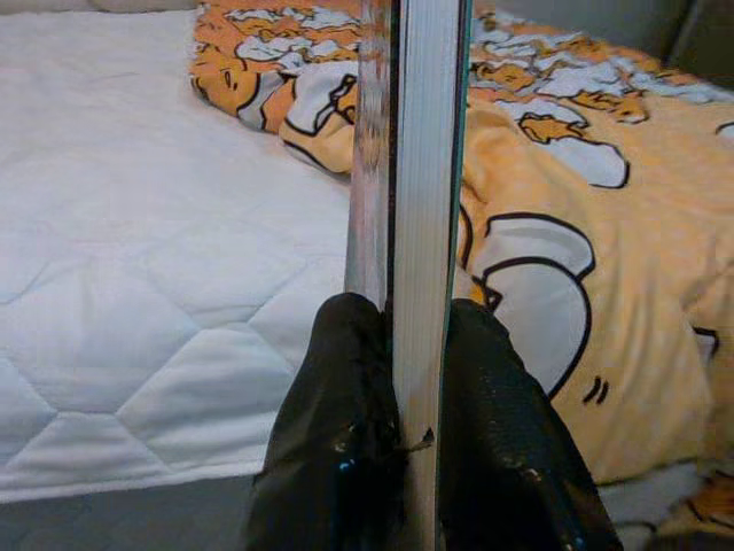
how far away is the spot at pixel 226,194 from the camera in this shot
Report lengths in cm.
48.6

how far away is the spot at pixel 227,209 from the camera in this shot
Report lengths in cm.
46.6

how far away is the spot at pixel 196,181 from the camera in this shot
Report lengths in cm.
50.4

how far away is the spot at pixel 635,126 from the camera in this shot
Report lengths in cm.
64.5

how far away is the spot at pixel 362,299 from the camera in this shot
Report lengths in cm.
7.9

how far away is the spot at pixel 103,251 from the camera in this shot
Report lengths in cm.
41.0

